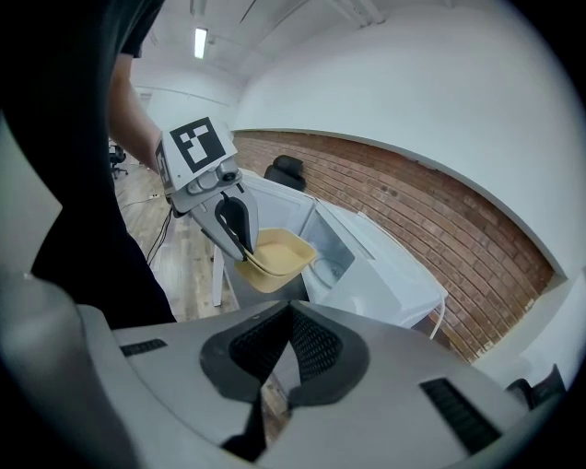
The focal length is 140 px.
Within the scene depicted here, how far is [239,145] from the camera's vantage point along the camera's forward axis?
2913 mm

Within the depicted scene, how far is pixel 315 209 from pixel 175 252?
140.7 centimetres

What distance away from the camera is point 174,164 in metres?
0.106

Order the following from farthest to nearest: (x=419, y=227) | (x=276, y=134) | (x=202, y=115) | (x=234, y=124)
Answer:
(x=234, y=124) → (x=276, y=134) → (x=419, y=227) → (x=202, y=115)

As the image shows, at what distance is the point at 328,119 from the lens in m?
0.894

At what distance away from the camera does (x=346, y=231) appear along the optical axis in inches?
12.78

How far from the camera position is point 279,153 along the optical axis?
1586mm

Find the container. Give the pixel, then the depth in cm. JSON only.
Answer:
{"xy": [274, 255], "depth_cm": 29.5}

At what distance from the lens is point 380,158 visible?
745 millimetres

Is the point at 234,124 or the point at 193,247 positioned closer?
the point at 193,247

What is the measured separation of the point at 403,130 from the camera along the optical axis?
0.522 m

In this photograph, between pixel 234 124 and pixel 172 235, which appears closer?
pixel 172 235

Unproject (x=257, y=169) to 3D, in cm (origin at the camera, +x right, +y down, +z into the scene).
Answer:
(-55.9, -103.0, 204.2)

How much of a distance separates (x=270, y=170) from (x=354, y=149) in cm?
87.3

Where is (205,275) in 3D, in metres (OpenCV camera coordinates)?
(-0.780, 0.361, 1.096)

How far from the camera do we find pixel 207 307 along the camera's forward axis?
2.899 ft

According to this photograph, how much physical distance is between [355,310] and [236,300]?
29.5 cm

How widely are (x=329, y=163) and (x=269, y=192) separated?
0.805 meters
